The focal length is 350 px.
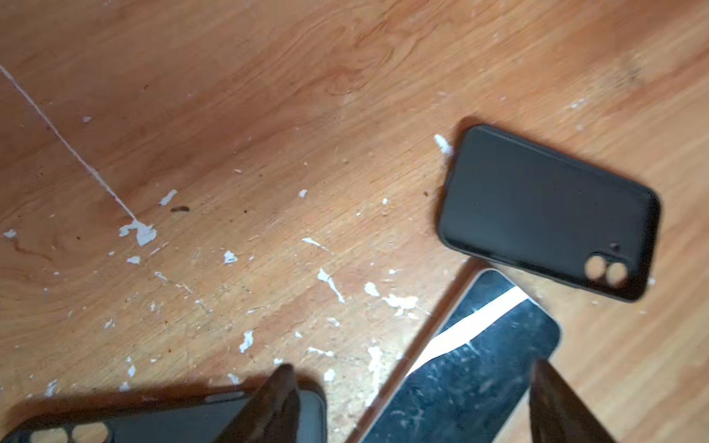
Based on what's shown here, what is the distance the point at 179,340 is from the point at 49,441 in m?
0.07

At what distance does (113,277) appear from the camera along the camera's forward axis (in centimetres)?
20.5

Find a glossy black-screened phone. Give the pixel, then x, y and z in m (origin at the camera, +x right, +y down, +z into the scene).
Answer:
(451, 398), at (0.059, 0.098, 0.212)

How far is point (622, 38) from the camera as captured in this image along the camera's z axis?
20.1cm

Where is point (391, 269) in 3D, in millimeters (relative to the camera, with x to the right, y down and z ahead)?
(24, 26, 211)

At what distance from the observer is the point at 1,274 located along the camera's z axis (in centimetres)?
20.3

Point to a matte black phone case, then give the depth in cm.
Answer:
(542, 211), 20.7 cm

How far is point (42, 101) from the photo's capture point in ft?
0.64

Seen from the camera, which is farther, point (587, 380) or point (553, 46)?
point (587, 380)

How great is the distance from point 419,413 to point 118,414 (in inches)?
6.17

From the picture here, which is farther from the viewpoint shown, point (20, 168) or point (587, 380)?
point (587, 380)

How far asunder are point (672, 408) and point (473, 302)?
177mm

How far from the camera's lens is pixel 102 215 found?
20.1cm

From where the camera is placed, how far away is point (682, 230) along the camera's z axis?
0.22 metres

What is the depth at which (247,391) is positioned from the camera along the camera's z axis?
0.21 metres

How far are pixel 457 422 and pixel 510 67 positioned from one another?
20.7 centimetres

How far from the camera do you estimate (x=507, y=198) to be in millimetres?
204

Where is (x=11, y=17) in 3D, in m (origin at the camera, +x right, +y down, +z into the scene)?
(-0.166, -0.095, 0.189)
